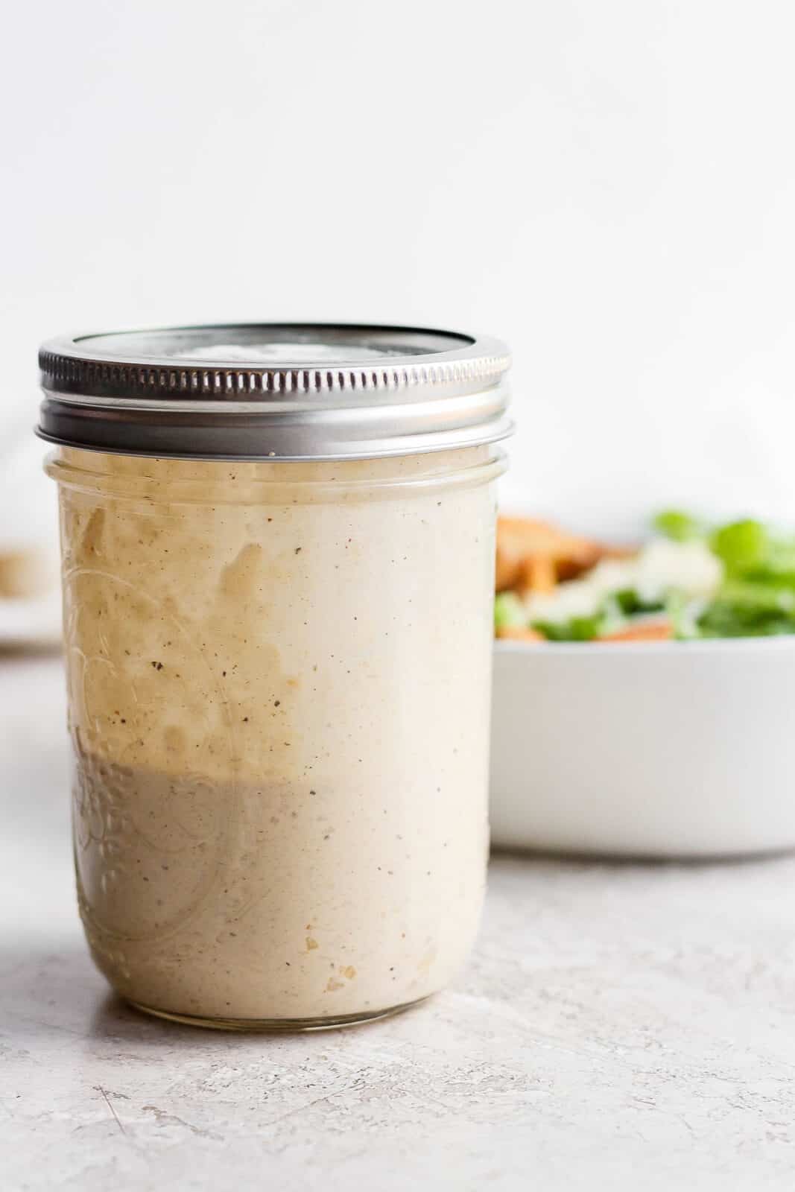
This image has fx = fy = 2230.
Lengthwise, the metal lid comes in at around 8.7 cm.
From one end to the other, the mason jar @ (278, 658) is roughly 13.6 cm.
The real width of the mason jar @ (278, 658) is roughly 8.2 cm.
